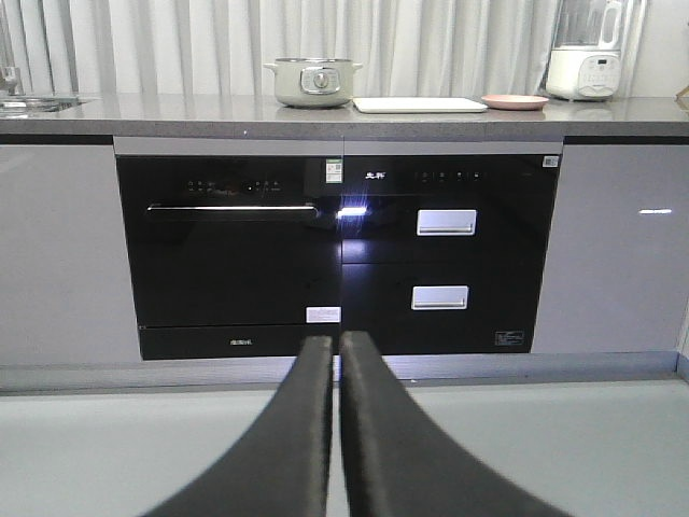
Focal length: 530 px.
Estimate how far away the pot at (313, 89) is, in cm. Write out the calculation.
True span ≈ 13.4 cm
Edge pixels: (313, 58), (313, 107)
Span in pixels = 107 - 58 = 49 px
Depth = focal length × true span / span in pixels = 530 × 13.4 / 49 = 144.9 cm
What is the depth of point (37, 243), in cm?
144.3
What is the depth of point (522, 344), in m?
1.657
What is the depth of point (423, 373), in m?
1.679
